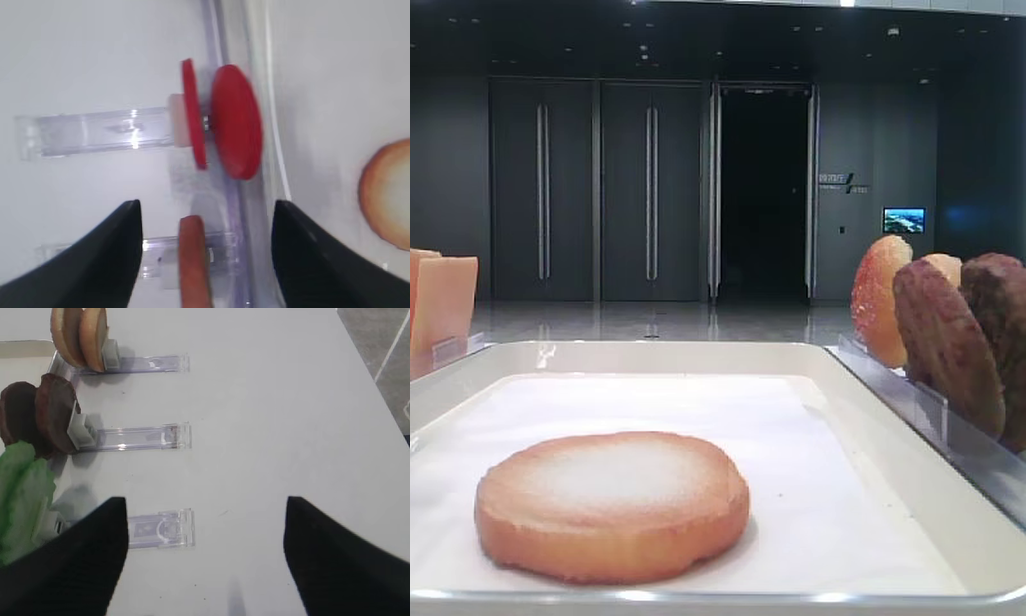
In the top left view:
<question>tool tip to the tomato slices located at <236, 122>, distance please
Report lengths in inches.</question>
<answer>around 3.5 in</answer>
